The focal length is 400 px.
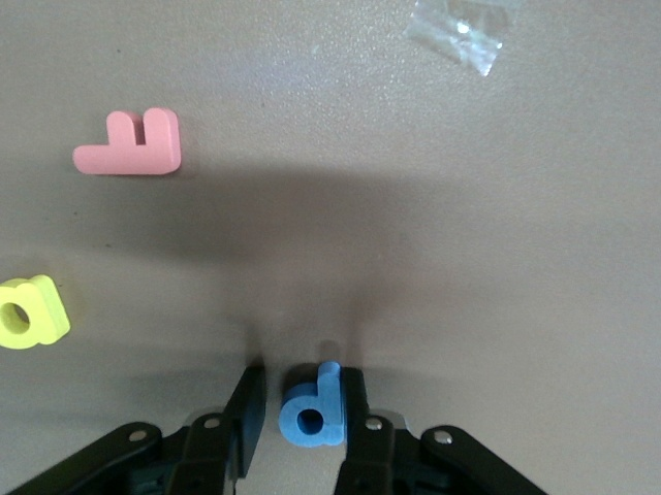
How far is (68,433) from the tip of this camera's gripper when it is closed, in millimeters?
100

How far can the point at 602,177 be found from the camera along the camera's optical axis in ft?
0.451

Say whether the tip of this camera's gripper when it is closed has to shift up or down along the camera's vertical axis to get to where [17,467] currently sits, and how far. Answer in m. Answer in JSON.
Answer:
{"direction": "down", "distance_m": 0.033}

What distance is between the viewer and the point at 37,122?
13.0 centimetres

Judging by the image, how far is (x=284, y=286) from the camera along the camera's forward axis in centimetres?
14.7

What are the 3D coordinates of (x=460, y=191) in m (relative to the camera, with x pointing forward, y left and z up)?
(0.138, -0.044, 0.020)

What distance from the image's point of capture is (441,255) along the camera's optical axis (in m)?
0.144

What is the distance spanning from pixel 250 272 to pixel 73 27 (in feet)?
0.312

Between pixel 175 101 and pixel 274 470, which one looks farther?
pixel 274 470

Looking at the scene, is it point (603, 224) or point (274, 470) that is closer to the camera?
point (603, 224)

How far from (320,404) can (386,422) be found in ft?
0.129

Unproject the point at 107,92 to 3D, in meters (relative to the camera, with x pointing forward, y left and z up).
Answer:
(0.128, 0.073, 0.051)

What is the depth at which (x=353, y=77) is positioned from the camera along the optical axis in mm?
128

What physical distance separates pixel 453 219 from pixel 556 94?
0.170 ft

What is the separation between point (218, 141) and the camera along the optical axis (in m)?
0.133

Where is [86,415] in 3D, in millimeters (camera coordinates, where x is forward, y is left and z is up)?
(162, 101, -68)

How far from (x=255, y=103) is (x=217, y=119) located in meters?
0.014

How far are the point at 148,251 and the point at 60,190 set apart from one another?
0.035 m

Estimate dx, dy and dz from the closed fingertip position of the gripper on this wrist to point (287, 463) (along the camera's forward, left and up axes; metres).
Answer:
(0.005, 0.009, -0.032)

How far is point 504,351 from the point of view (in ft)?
0.509

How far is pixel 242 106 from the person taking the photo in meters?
0.130

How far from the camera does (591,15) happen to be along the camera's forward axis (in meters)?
0.124

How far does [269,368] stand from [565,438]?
12.8 centimetres

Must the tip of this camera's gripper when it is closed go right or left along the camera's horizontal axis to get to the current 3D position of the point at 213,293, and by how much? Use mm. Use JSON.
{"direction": "left", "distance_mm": 33}

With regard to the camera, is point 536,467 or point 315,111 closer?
point 315,111
